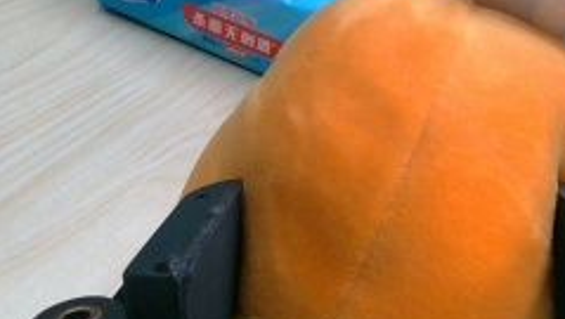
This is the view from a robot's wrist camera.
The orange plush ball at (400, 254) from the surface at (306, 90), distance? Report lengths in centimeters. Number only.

3.2

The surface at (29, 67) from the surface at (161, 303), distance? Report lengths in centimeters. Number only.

24.1

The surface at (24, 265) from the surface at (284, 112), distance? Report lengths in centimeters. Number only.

14.1

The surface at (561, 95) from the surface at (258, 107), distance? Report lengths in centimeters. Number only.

5.4

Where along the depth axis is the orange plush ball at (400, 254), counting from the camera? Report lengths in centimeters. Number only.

7.8

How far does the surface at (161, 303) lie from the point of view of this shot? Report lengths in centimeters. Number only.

6.6

